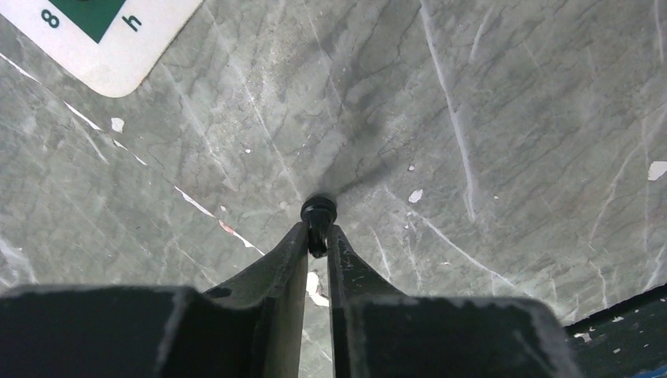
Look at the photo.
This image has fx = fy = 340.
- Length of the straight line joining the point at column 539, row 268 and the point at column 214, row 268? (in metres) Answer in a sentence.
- Going straight from the point at column 539, row 268 to the point at column 214, row 268 covers 0.181 m.
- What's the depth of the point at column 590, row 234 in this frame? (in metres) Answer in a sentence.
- From the viewpoint of this photo, the point at column 590, row 234 is 0.169 m away.
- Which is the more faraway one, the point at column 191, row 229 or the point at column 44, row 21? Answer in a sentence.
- Of the point at column 191, row 229 and the point at column 44, row 21, the one farther from the camera is the point at column 191, row 229.
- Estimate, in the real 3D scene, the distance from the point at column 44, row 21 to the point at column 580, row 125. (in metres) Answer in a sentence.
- The vector from the point at column 44, row 21 to the point at column 580, row 125 has a length of 0.222 m.
